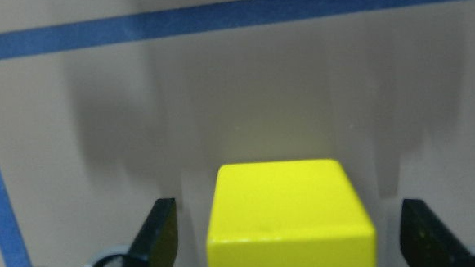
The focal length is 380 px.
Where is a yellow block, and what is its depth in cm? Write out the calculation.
Position in the image: (290, 225)
Edge pixels: (209, 220), (370, 220)
Size in pixels = 370 - 209 = 161 px
Actual size ~ 5.3 cm
Distance = focal length * actual size / size in pixels = 380 * 5.3 / 161 = 12.5 cm
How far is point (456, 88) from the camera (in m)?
0.160
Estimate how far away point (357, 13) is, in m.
0.152
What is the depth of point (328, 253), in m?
0.118
